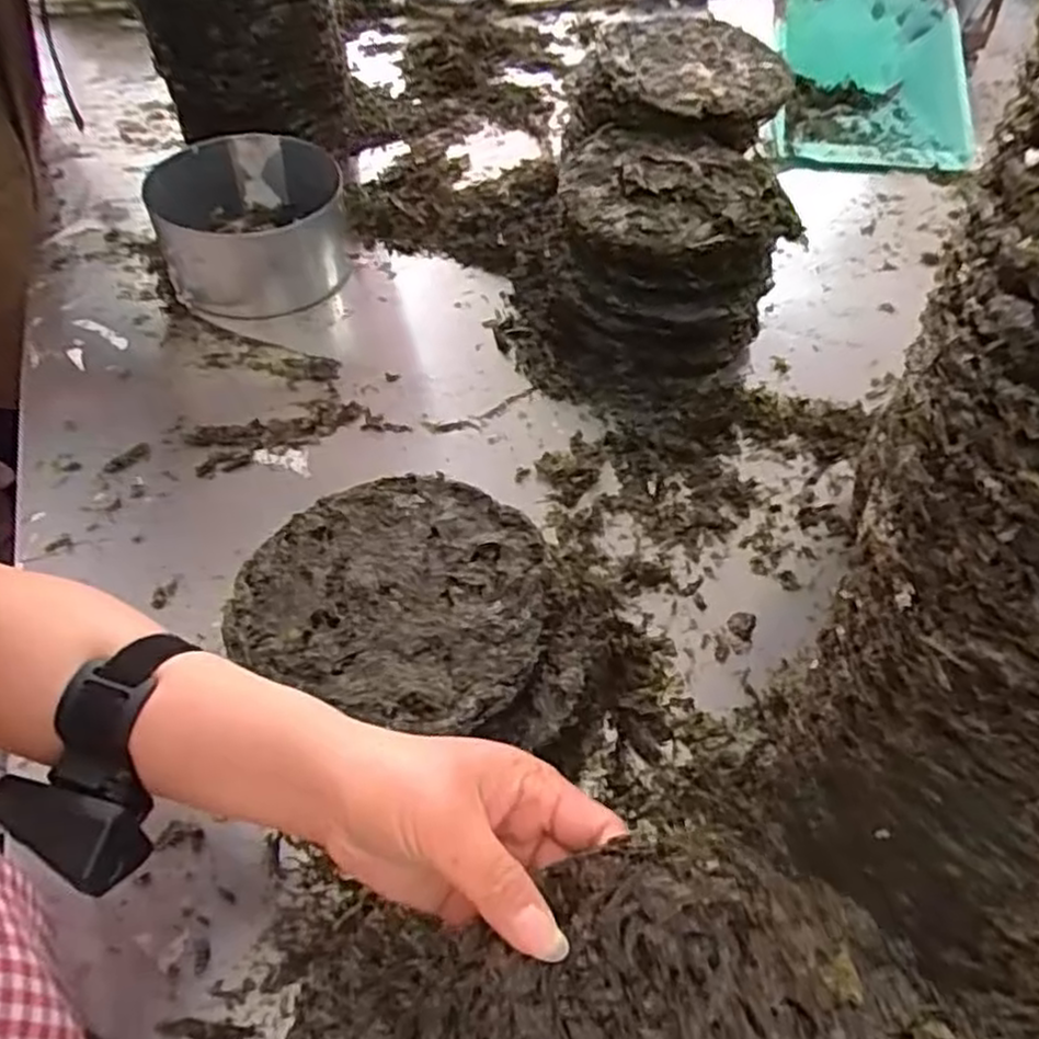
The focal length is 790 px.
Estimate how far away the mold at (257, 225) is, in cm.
80.9
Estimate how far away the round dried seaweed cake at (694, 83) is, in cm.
80.0
